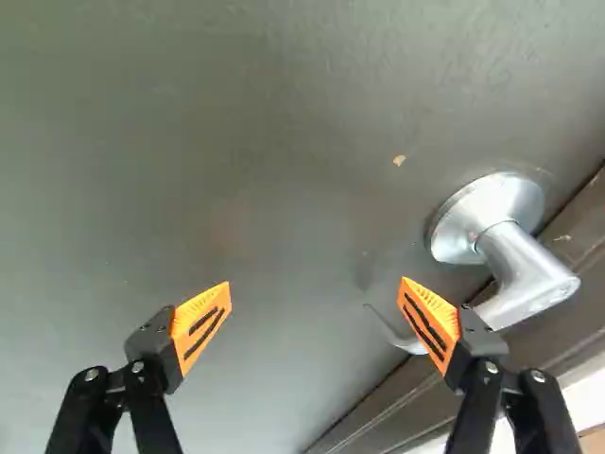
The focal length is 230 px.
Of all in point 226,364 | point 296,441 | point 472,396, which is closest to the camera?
point 472,396

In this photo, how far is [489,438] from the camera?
0.076m

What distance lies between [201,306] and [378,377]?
0.334m

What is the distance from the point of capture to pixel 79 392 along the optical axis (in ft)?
0.297

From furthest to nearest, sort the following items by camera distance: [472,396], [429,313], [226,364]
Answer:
[226,364] > [429,313] > [472,396]

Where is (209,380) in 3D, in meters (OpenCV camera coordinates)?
(-0.131, 0.187, 0.291)

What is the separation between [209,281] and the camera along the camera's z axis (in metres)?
0.187

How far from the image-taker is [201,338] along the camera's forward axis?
14.6 cm

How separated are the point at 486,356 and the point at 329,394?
334 mm

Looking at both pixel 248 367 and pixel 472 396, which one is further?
pixel 248 367

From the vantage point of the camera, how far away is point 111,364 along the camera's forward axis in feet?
0.800

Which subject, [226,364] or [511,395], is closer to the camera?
[511,395]

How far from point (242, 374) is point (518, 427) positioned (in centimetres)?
28.3

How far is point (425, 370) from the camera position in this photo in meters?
0.300

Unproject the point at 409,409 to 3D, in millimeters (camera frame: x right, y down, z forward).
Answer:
(144, 249, 322)

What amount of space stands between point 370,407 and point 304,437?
210mm

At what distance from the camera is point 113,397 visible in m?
0.101

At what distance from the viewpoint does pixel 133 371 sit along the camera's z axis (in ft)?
0.325

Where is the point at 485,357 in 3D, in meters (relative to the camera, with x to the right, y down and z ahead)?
(0.088, 0.061, 0.111)

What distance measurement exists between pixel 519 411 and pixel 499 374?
0.017 metres

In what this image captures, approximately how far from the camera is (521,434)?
93 mm
